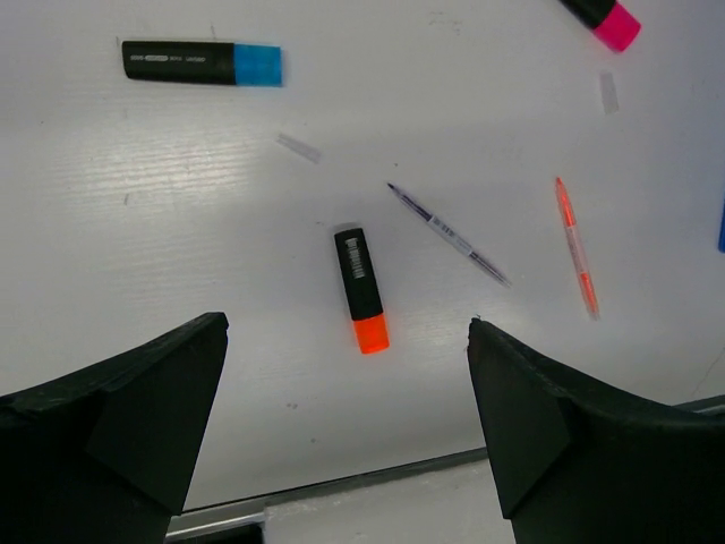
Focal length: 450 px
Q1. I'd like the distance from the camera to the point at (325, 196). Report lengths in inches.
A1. 13.9 in

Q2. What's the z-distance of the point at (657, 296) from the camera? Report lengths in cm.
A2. 44.4 cm

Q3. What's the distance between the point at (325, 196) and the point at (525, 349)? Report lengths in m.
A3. 0.264 m

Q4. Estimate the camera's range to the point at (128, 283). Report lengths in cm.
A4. 33.6 cm

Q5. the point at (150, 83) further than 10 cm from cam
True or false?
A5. true

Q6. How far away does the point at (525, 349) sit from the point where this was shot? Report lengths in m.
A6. 0.110 m

